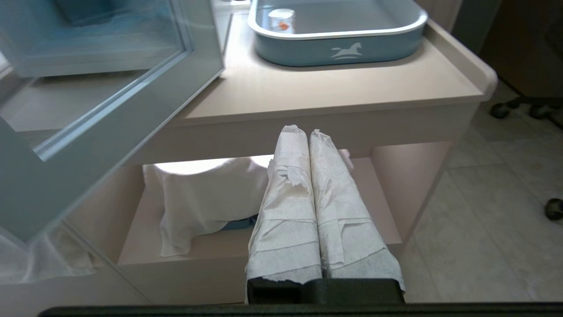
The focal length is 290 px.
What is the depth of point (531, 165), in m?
1.472
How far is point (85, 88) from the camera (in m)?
0.515
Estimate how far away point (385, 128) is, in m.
0.487
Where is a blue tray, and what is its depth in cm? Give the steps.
Position in the image: (338, 44)
Opposite edges: (255, 33), (422, 33)
Apparent span = 422 − 255 = 167 px
Real span ≈ 30.7 cm
Depth = focal length × real span ÷ apparent span = 290 × 30.7 ÷ 167 = 53.3 cm
